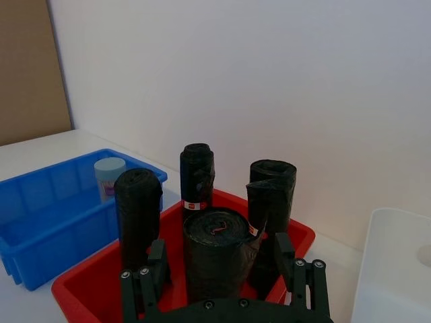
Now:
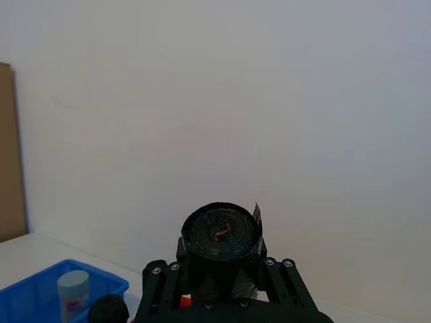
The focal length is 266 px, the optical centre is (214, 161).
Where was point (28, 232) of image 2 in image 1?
[73, 128]
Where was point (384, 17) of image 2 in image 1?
out of view
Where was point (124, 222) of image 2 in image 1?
[163, 116]
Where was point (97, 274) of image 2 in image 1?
[134, 163]
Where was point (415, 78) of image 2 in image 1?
out of view
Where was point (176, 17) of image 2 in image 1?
out of view
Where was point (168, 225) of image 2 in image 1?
[211, 119]
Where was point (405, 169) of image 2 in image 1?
out of view
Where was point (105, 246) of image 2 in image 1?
[145, 143]
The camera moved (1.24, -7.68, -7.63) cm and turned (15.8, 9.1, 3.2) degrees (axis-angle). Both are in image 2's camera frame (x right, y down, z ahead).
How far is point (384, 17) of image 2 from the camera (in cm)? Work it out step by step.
Same point in image 1: out of view, so can't triangulate
Depth ≈ 35.2 cm
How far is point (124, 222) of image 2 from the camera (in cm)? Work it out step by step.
Same point in image 1: (163, 116)
Lens distortion: small
With the camera's turn undone = (163, 116) rotated by (-15.8, -9.1, -3.2) degrees = (117, 194)
Disparity in y = 194 - 222 = -28 px
Pixels from centre = 194 - 161 = 33 px
Depth = (focal length * move down - pixels from centre * move ahead) / disparity = (266 * (-7.68) - 33 * (-7.63)) / (-28) = (-2042.88 - (-251.79)) / (-28) = -1791.09 / (-28) = 64.0 cm
